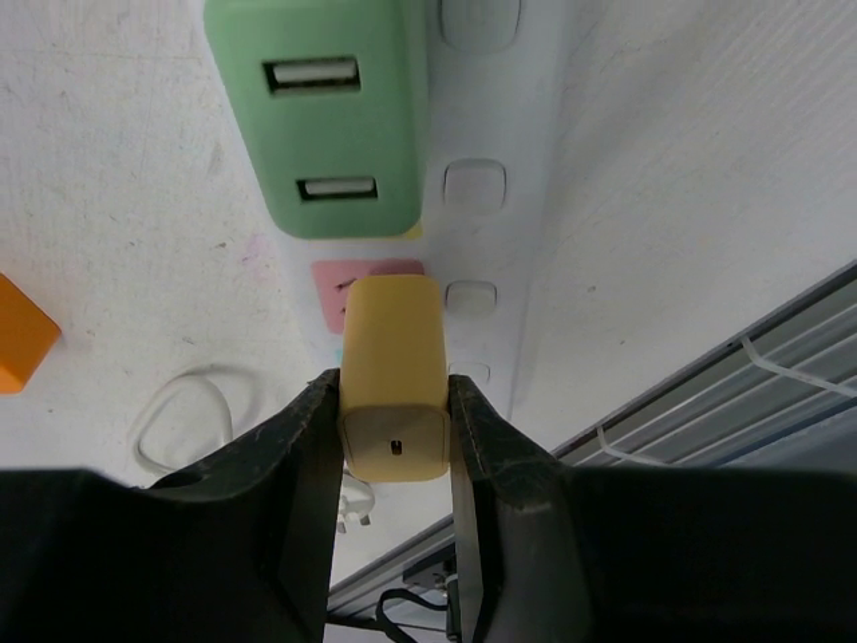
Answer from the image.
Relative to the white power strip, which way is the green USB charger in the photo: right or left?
left
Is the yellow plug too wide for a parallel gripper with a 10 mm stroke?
Yes
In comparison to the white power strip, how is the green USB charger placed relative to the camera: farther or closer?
closer
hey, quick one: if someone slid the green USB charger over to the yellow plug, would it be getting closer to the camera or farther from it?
farther
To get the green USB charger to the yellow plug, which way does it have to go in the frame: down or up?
down
